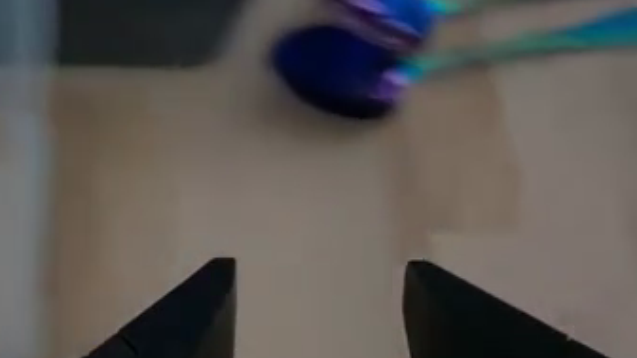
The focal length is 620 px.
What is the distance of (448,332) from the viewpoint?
8.7cm

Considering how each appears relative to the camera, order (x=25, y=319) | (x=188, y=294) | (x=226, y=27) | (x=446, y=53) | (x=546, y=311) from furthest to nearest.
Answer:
1. (x=446, y=53)
2. (x=546, y=311)
3. (x=226, y=27)
4. (x=25, y=319)
5. (x=188, y=294)

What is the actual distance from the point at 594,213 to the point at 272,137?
0.444 feet

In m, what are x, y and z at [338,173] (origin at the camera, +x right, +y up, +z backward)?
(0.007, 0.002, -0.231)

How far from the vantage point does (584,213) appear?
255 millimetres

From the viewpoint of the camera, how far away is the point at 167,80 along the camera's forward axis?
22.6cm

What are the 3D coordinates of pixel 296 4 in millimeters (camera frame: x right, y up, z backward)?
(-9, 72, -254)

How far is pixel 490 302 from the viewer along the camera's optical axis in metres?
0.088

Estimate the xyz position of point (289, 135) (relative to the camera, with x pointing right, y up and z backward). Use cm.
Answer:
(-1.1, 1.6, -23.1)

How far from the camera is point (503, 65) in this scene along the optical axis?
27.1 cm

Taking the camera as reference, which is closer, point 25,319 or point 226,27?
point 25,319

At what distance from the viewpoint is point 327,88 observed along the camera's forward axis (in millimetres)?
219

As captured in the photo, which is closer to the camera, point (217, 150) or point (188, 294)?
point (188, 294)

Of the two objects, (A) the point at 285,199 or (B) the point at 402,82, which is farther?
(B) the point at 402,82

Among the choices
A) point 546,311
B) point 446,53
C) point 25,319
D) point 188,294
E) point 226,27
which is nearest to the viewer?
point 188,294

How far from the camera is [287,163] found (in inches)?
8.93

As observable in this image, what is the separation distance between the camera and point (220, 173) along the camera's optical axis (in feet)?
0.717

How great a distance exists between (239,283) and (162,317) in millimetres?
129

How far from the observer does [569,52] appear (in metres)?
0.285

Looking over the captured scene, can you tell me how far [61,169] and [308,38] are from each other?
9.8 cm

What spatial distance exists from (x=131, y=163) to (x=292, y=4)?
96 mm

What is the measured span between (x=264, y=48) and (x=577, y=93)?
0.457ft
